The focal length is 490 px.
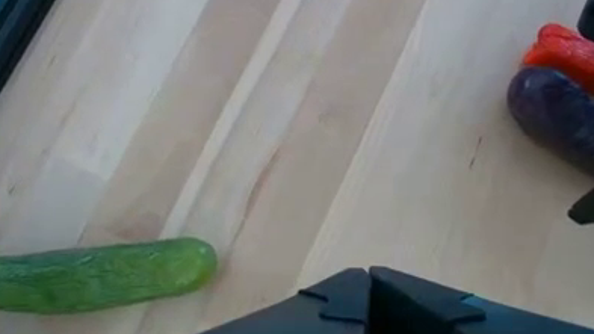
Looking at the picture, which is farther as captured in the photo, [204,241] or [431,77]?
[431,77]

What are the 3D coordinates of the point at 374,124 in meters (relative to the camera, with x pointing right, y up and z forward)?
(0.053, 0.029, 0.339)

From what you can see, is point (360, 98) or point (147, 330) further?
point (360, 98)

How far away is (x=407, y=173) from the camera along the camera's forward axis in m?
0.329

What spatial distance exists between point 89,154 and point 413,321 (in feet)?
1.036

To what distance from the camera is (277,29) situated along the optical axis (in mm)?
360

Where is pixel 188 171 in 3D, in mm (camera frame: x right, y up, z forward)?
(-73, -4, 337)

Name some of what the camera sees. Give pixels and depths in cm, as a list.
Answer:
- green cucumber [77, 277]: 28.5 cm

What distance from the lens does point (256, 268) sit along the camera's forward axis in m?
0.318

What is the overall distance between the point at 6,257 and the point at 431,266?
0.876 ft

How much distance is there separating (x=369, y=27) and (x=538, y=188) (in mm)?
162

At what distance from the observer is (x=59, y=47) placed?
0.364 metres

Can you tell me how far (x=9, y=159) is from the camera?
345 millimetres

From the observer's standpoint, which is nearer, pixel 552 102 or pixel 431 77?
pixel 552 102

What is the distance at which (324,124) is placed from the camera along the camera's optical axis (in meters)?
0.340

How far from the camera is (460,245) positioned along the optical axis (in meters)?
0.315

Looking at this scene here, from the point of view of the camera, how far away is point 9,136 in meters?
0.349

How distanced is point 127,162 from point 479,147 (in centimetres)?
24.1
